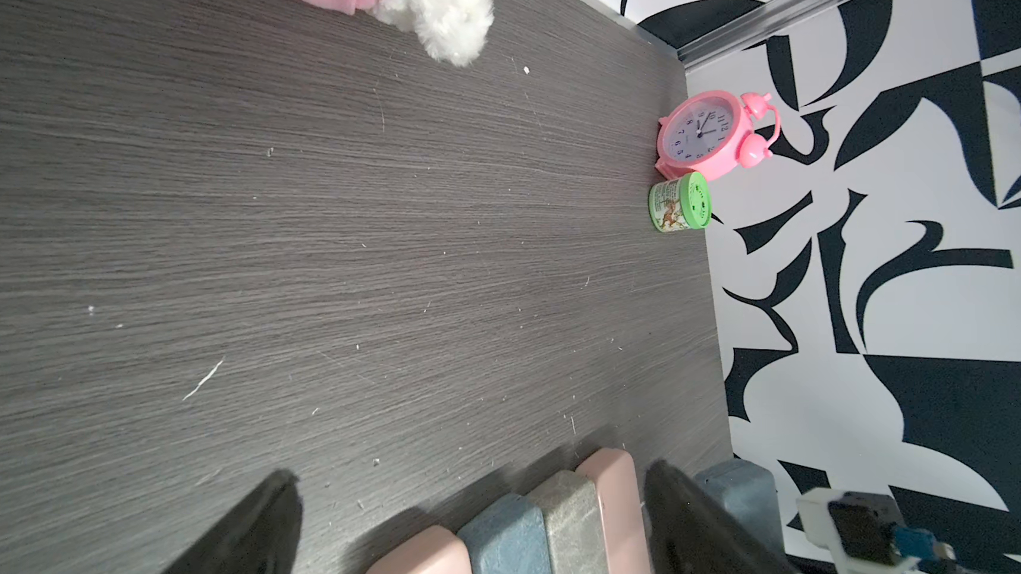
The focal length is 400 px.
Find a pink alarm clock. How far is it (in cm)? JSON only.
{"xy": [709, 141], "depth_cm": 50.7}
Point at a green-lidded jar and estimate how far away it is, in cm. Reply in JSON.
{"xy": [677, 198], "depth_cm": 50.4}
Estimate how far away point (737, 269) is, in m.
0.670
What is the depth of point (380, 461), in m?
0.263
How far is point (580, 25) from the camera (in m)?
0.471
